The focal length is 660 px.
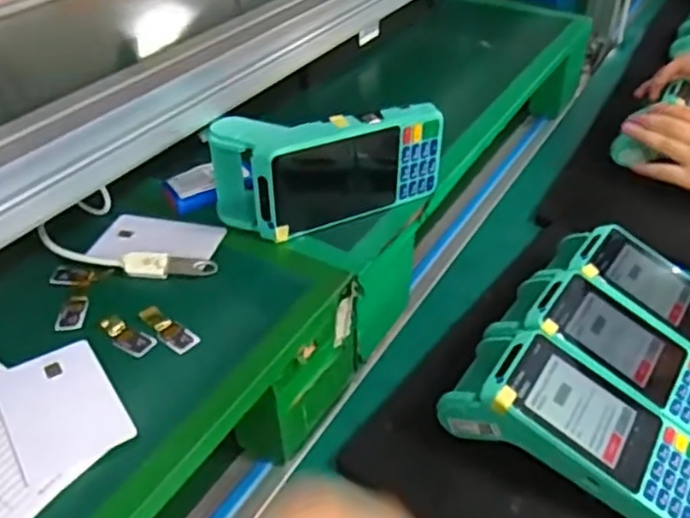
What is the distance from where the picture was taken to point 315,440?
1.503 feet

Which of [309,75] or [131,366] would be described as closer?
[131,366]

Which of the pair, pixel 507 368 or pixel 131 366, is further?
pixel 507 368

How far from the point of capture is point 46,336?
40.6cm

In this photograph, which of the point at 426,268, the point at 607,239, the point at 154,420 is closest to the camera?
the point at 154,420

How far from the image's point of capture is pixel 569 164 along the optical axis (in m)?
0.736

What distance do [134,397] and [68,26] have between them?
526mm

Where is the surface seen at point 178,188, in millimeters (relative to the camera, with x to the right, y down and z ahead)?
(-126, -53, 504)

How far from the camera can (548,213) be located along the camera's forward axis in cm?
67.0

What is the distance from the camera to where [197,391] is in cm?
37.7

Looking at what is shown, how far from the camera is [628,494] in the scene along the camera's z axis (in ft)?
1.282

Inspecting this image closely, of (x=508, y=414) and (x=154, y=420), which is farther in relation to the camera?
(x=508, y=414)

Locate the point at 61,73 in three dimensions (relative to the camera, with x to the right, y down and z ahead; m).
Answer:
(-0.312, -0.203, 0.737)

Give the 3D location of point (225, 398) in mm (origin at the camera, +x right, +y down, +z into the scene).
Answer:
(-68, 79, 376)

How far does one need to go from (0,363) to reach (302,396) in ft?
0.599

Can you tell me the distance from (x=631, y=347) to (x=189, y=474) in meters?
0.318

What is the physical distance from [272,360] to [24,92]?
49.3 cm

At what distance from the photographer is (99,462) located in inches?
13.25

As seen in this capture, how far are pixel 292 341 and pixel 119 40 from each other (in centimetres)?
52.9

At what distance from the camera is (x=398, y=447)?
449mm

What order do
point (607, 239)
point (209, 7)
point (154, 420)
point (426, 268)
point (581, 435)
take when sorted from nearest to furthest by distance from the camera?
point (154, 420), point (581, 435), point (607, 239), point (426, 268), point (209, 7)

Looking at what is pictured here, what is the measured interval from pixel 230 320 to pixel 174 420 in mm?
80

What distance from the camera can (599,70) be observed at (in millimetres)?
947
